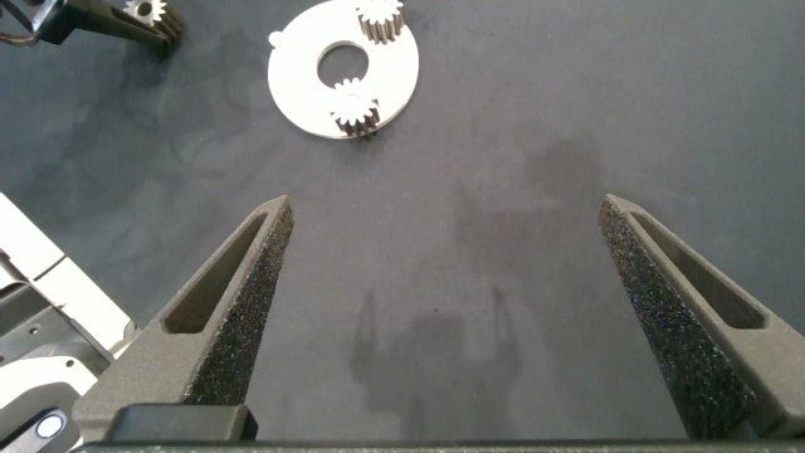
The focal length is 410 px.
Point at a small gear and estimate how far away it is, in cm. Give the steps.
Pixel: (381, 20)
Edges: (360, 22), (404, 22)
Apparent span = 404 - 360 = 44 px
Real span ≈ 3.8 cm
Depth = focal length · real span / apparent span = 410 · 3.8 / 44 = 35.4 cm
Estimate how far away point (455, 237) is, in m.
0.34
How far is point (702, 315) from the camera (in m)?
0.08
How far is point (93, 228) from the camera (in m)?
0.36
